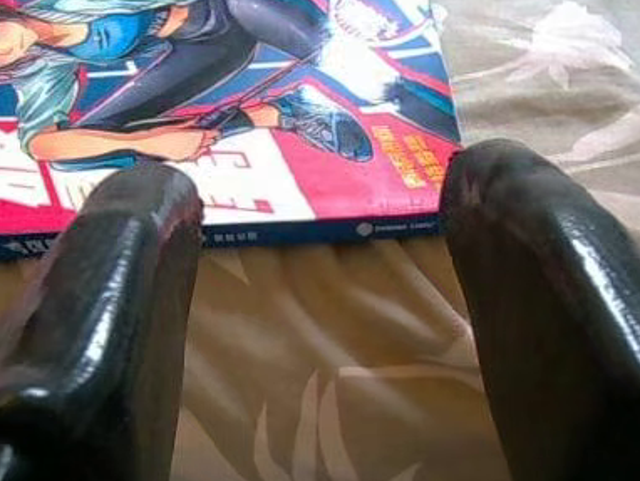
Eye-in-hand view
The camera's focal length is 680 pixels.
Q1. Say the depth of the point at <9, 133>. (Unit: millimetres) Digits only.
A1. 231

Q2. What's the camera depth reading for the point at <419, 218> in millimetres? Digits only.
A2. 214

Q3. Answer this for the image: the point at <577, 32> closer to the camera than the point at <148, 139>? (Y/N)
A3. N

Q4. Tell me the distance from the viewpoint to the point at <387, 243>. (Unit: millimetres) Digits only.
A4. 218

